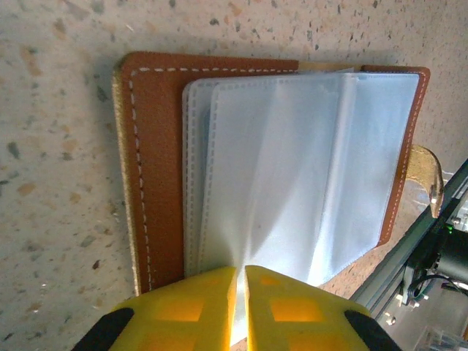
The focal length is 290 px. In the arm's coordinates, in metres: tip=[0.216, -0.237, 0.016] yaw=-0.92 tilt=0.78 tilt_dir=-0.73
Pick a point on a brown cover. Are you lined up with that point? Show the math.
Brown cover: at (150, 80)
Spot straight below the gripper: (219, 266)
Error right in the image ≈ -0.021 m
Error up in the image ≈ 0.063 m
Image right, in the arm's axes = (cos(yaw), sin(yaw)) = (cos(-0.92), sin(-0.92)) = (0.606, -0.796)
Image up, in the arm's axes = (-sin(yaw), cos(yaw)) = (0.796, 0.606)
Move = error right · image right + error up · image up = -0.021 · (0.606, -0.796) + 0.063 · (0.796, 0.606) = (0.037, 0.055) m
Target = tip + move = (0.216, -0.237) + (0.037, 0.055) = (0.253, -0.182) m
Distance to move = √(0.037² + 0.055²) = 0.066 m
Lined up (within 0.02 m)? 0.066 ≥ 0.02, so no
